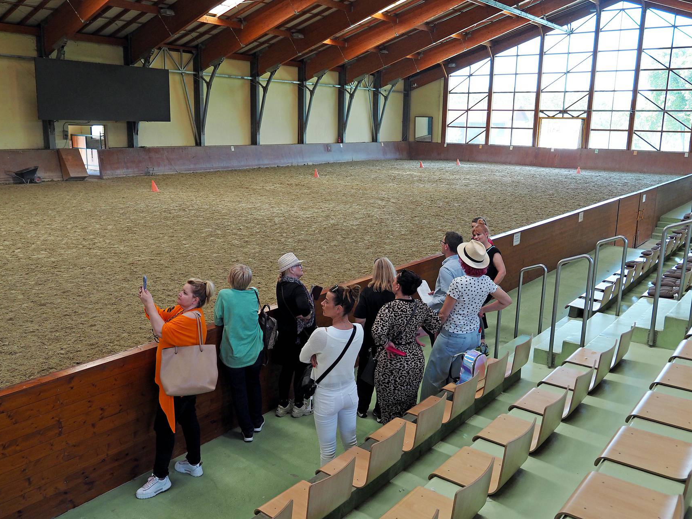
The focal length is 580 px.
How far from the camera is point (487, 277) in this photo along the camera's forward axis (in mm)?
4019

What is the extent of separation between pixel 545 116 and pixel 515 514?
23340 millimetres

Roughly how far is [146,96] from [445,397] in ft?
49.7

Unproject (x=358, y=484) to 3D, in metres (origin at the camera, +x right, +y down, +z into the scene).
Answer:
(0.06, 1.17, 3.04)

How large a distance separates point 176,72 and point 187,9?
137 inches

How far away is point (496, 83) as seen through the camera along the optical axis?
2468 centimetres

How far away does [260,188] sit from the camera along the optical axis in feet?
45.4

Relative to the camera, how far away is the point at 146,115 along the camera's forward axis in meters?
16.4

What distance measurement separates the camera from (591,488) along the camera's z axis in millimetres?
2494

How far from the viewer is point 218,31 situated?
56.8 ft

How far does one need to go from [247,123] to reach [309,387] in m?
17.7

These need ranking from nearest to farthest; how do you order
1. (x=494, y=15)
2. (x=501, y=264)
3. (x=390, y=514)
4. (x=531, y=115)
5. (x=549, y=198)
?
(x=390, y=514), (x=501, y=264), (x=549, y=198), (x=494, y=15), (x=531, y=115)

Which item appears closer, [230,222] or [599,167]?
[230,222]

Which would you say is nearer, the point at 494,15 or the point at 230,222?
the point at 230,222

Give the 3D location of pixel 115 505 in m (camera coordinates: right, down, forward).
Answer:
(-1.34, 1.43, 3.39)

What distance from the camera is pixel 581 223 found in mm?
9850

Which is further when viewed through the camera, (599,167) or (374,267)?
(599,167)

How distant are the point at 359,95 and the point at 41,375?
2235cm

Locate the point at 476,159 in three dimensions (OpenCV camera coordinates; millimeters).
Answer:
(5628, -4294, 25060)

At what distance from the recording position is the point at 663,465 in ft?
9.07

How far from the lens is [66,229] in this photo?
333 inches

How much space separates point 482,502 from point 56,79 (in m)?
15.1

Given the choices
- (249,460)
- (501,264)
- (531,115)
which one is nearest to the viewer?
(249,460)
